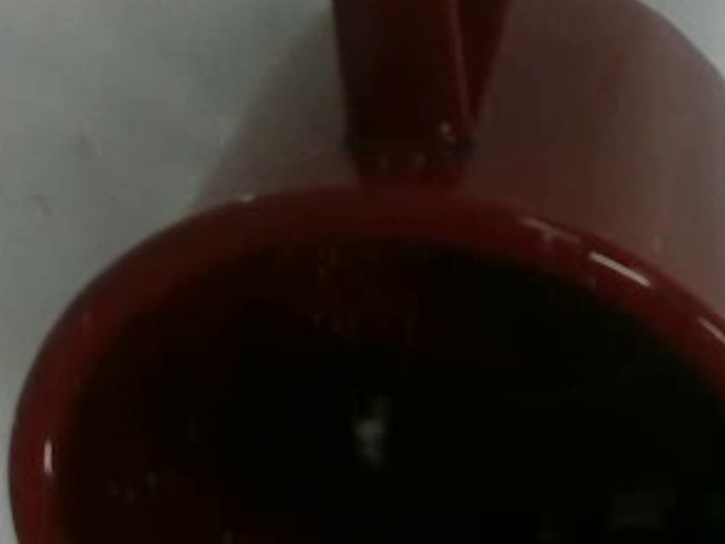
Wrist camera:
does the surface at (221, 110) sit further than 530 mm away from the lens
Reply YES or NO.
NO
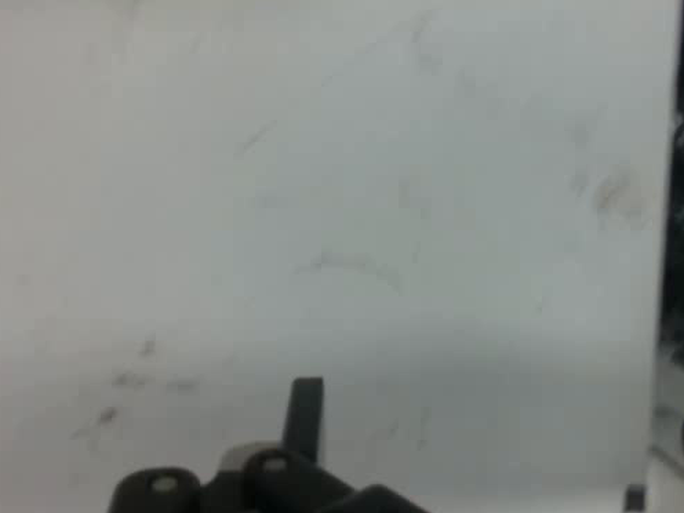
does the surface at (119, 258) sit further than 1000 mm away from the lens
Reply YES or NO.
NO
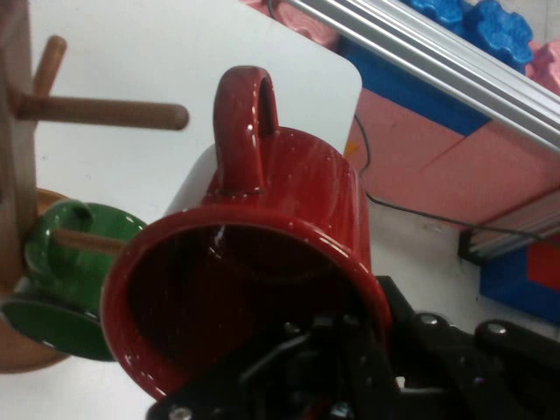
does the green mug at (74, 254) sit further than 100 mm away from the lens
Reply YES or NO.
YES
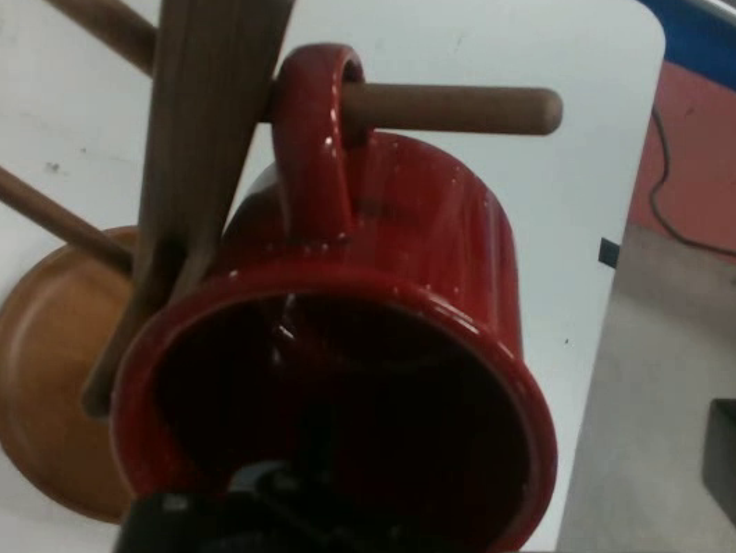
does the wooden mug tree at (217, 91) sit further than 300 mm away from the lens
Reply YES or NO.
NO
